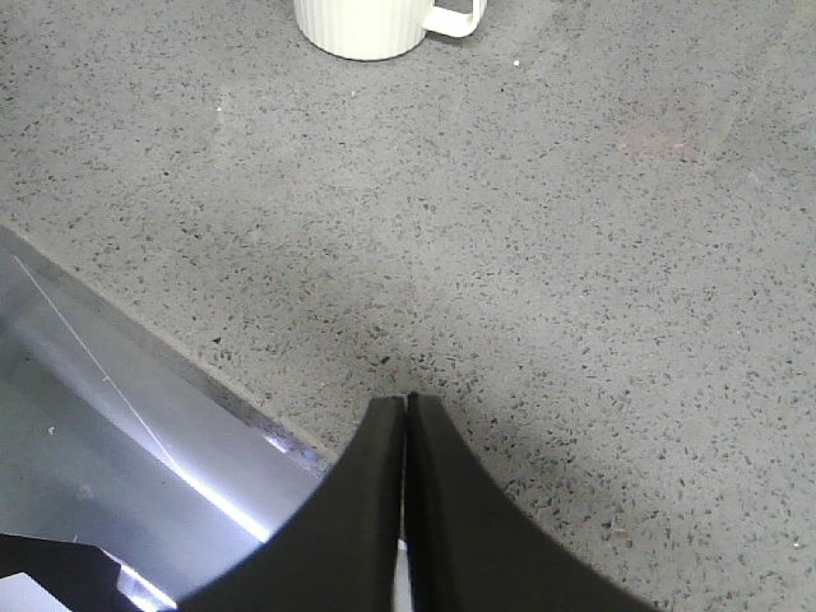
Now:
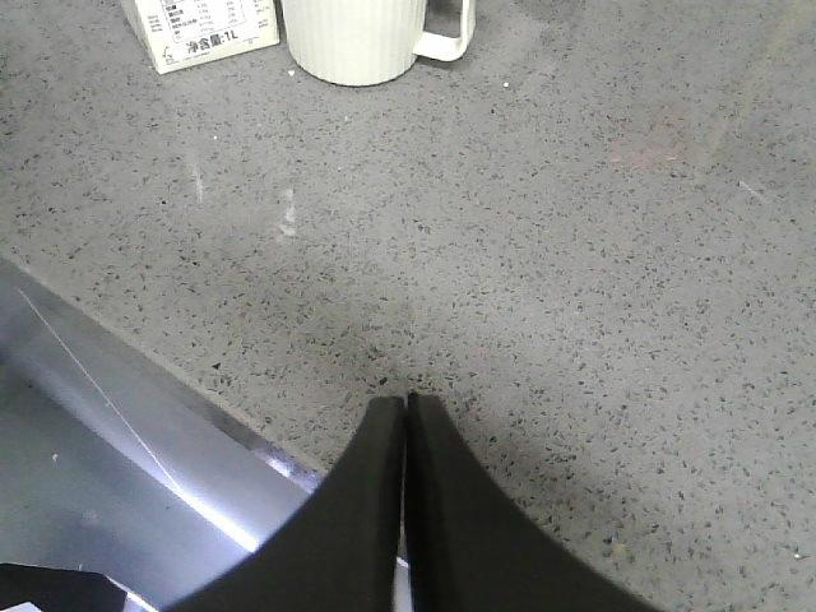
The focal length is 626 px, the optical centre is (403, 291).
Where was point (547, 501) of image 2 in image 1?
[547, 484]
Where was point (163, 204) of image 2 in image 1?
[166, 175]
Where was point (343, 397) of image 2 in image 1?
[344, 375]
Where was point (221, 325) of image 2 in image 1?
[222, 299]
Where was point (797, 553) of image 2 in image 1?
[796, 543]
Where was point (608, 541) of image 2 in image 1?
[608, 525]
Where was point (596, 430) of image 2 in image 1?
[598, 414]
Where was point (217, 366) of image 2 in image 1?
[217, 340]
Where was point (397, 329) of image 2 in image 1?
[400, 308]
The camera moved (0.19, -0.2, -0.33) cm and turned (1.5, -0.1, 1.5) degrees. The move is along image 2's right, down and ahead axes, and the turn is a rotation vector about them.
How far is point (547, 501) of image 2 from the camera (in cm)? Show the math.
Match in image 1: (547, 484)
Lens distortion: small
Corrected for the turn = (547, 484) rotated by (-1.5, 0.1, -1.5) degrees = (555, 498)
Parallax in x = 555 − 547 = 8 px, too small to triangulate
Estimated depth ≈ 22.4 cm
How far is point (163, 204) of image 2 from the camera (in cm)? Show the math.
Match in image 1: (166, 175)
Lens distortion: small
Corrected for the turn = (166, 175) rotated by (-1.5, 0.1, -1.5) degrees = (166, 198)
Parallax in y = 198 − 204 = -6 px, too small to triangulate
Estimated depth ≈ 28.7 cm
